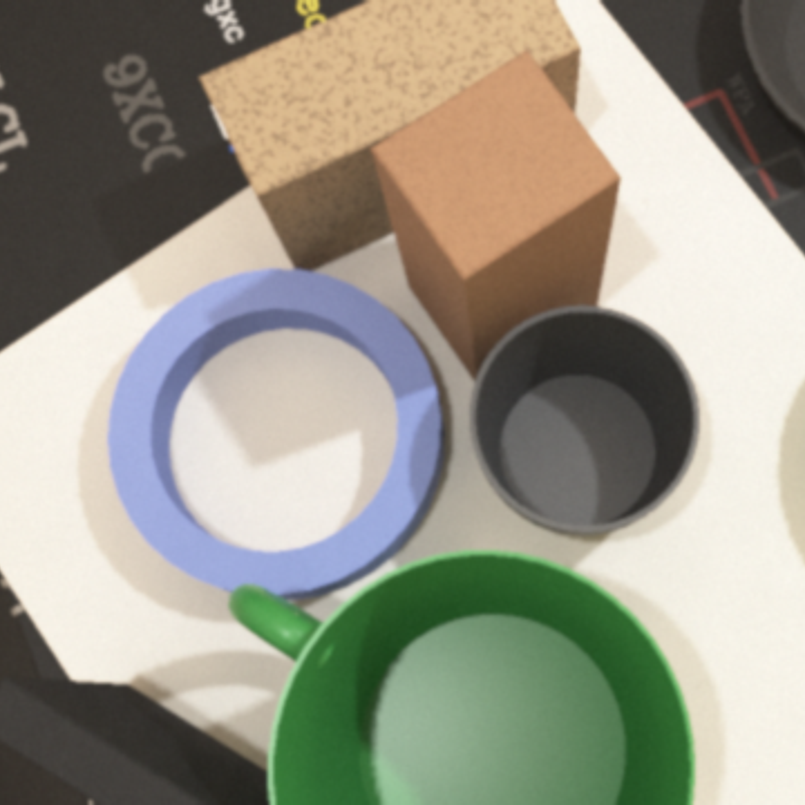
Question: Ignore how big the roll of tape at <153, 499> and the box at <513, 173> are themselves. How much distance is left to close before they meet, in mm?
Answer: 10

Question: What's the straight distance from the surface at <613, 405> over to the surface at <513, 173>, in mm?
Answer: 123

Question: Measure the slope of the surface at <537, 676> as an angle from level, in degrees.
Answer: 0

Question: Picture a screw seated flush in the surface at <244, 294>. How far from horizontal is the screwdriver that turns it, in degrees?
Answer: 90

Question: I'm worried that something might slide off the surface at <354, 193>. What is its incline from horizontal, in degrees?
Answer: 90

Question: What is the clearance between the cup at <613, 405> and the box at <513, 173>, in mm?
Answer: 3

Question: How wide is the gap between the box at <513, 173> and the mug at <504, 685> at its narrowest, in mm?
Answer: 66

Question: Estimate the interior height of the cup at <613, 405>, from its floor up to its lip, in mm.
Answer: 53

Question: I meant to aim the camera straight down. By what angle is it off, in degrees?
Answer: 13

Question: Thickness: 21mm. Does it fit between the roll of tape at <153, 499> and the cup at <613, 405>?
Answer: nope

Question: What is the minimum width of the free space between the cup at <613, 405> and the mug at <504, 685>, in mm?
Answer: 18

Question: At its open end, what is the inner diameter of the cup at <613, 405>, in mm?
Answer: 62

